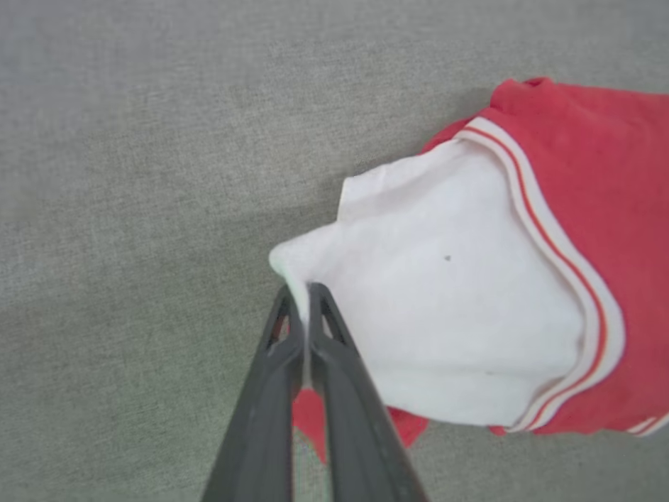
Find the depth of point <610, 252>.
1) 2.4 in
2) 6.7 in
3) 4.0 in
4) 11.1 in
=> 2)
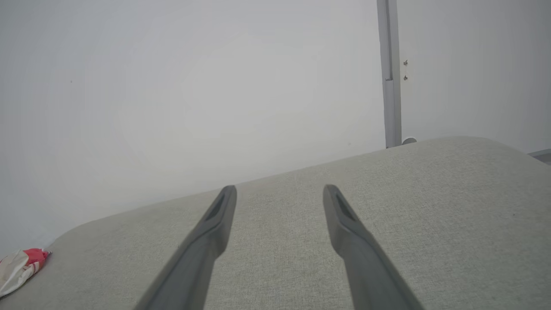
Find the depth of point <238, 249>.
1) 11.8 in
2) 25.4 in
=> 1)
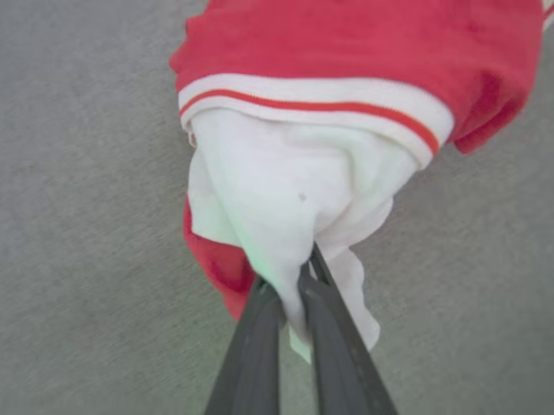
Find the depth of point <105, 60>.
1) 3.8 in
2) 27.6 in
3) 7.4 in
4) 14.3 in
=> 3)
